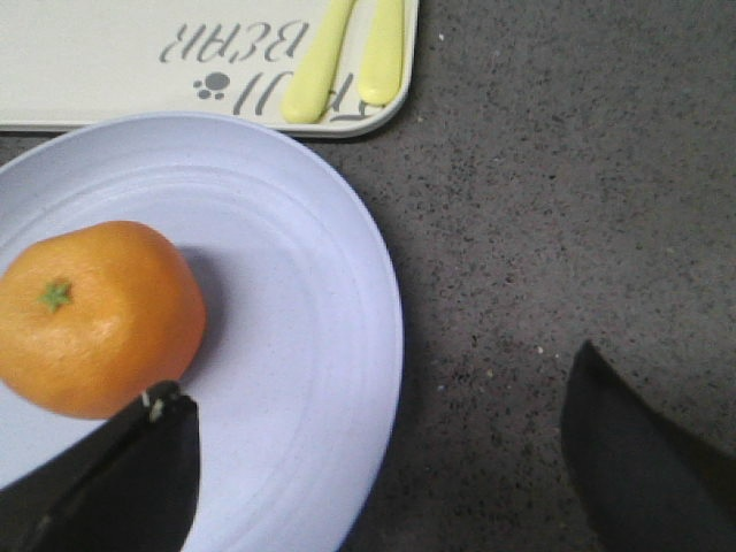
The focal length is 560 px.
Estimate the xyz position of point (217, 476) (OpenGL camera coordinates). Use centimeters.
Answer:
(-5.7, -8.3, -22.1)

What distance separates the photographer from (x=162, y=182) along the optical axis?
10.72 inches

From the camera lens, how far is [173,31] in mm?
329

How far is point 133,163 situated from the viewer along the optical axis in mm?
272

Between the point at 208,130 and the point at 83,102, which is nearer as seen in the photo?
the point at 208,130

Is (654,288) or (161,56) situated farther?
(161,56)

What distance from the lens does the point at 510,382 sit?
0.223 metres

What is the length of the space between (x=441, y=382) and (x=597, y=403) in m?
0.130

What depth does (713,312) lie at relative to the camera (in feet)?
0.738

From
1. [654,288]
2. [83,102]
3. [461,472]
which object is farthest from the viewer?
[83,102]

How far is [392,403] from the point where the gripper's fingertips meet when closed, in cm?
8.0

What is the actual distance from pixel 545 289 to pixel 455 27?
15.7 centimetres

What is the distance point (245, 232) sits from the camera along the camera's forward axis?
26.1cm

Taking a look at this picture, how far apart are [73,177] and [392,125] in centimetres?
15.6

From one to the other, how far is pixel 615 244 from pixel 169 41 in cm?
26.1

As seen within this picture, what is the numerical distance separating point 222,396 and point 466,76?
0.640 feet

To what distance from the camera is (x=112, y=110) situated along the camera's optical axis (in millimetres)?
308

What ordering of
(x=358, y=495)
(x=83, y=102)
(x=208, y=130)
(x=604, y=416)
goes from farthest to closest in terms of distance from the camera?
1. (x=83, y=102)
2. (x=208, y=130)
3. (x=358, y=495)
4. (x=604, y=416)

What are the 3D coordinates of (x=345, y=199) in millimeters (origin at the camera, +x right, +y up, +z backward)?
(-8, 26, -232)

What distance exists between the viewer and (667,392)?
0.702 ft

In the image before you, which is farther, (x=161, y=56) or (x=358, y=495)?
(x=161, y=56)

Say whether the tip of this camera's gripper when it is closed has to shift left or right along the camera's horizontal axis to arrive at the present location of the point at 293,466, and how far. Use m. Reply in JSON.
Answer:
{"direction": "left", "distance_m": 0.030}

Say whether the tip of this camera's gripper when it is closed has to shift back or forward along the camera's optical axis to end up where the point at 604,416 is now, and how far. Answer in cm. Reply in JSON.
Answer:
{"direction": "back", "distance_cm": 2.0}

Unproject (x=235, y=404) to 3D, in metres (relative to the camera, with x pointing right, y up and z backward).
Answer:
(-0.053, -0.058, -0.231)

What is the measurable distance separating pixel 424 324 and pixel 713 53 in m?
0.198

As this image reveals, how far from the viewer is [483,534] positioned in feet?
0.663

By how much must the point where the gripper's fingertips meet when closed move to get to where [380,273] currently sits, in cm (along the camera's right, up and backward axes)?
(0.3, 2.8, -10.3)
